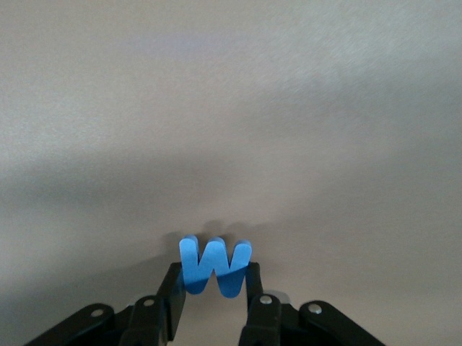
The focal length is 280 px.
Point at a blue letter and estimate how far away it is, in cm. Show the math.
Pixel: (198, 270)
Edge pixels: (182, 263), (245, 269)
Apparent size = sqrt((245 - 182)^2 + (269 - 263)^2) = 63 px
Real size: about 3.3 cm
Depth = focal length * real size / apparent size = 280 * 3.3 / 63 = 14.7 cm
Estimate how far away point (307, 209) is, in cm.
17.5
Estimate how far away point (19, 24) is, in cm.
15.0
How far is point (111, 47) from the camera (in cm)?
15.4
